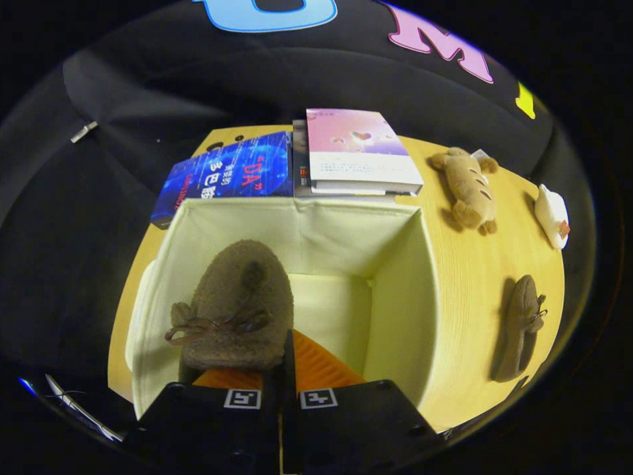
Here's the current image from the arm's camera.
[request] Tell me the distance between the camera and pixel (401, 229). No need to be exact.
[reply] 176 mm.
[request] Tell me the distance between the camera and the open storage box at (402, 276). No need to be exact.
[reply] 180 mm.
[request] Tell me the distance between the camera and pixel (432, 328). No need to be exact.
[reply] 113 mm.
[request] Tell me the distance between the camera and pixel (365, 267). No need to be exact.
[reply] 251 mm.
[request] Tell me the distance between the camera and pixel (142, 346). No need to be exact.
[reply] 91 mm.
